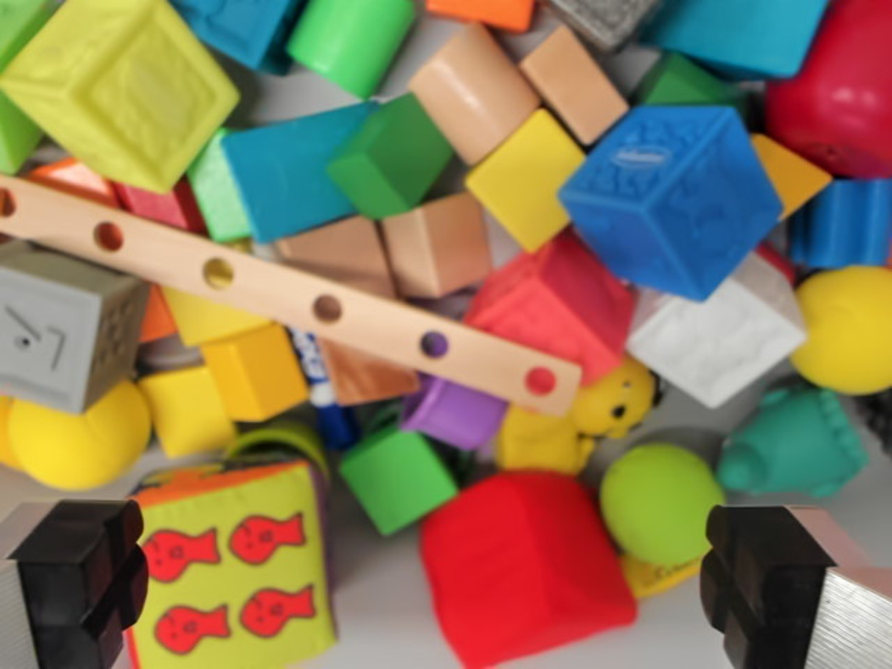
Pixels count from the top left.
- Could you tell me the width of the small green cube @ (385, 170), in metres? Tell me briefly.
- Measured across, the small green cube @ (385, 170) comes to 0.050 metres.
